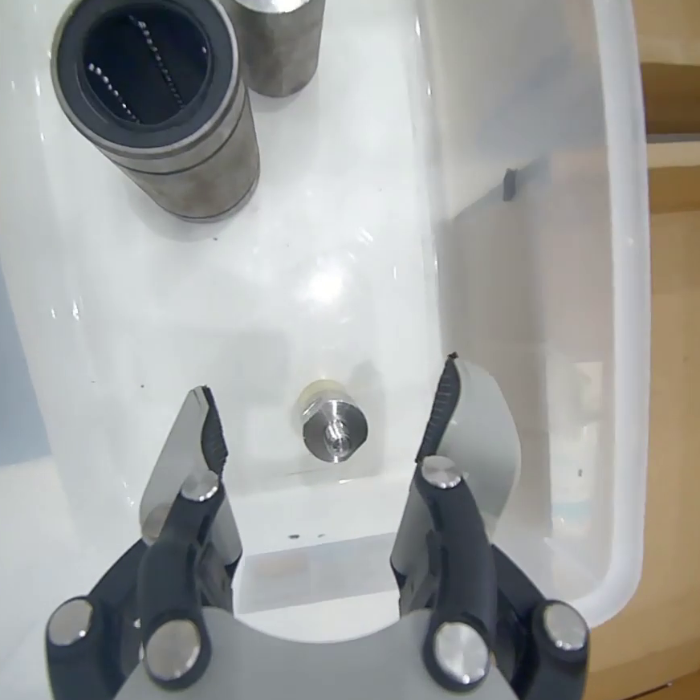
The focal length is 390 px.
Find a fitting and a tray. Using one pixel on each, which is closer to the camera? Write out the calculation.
Fitting: pixel (333, 429), depth ~ 14.5 cm
Tray: pixel (524, 219), depth ~ 12.2 cm
Compare the depths: 12.2 < 14.5
Closer to the camera: tray
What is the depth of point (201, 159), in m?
0.112
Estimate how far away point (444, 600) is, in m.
0.064
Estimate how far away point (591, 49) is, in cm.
8.5
